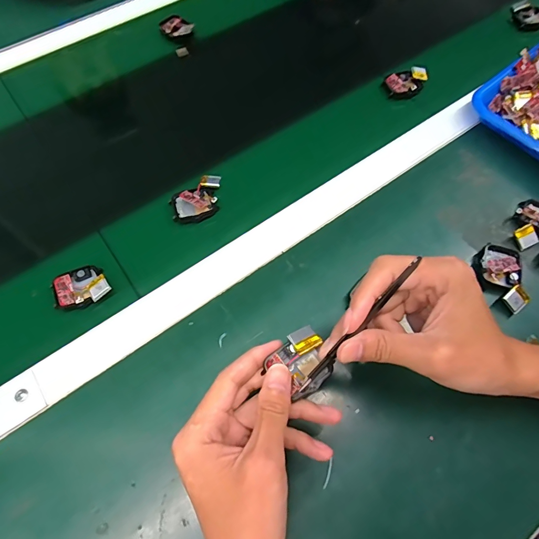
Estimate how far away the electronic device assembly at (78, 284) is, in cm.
35.4
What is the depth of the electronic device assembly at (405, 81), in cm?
48.0
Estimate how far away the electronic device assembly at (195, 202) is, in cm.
40.2
